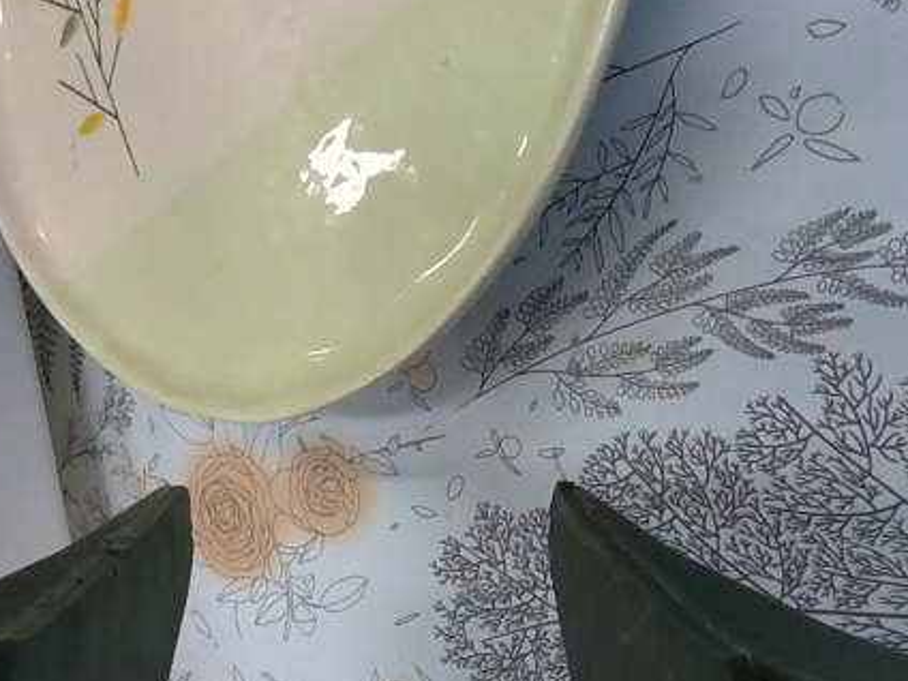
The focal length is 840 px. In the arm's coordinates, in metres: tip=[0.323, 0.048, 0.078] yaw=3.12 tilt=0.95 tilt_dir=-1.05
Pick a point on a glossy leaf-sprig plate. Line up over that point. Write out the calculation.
Glossy leaf-sprig plate: pixel (275, 108)
Going straight down, the gripper lands at: (537, 453)
Gap right in the picture ≈ -0.042 m
Gap up in the picture ≈ 0.078 m
Picture right, in the arm's axes = (cos(yaw), sin(yaw)) = (cos(3.12), sin(3.12)) = (-1.000, 0.022)
Picture up, in the arm's axes = (-sin(yaw), cos(yaw)) = (-0.022, -1.000)
Move = gap right × picture right + gap up × picture up = -0.042 × (-1.000, 0.022) + 0.078 × (-0.022, -1.000) = (0.040, -0.079) m
Target = tip + move = (0.323, 0.048) + (0.040, -0.079) = (0.363, -0.031) m
Distance to move = √(0.040² + (-0.079)²) = 0.089 m
Lined up before the move (within 0.02 m)? 0.089 ≥ 0.02, so no
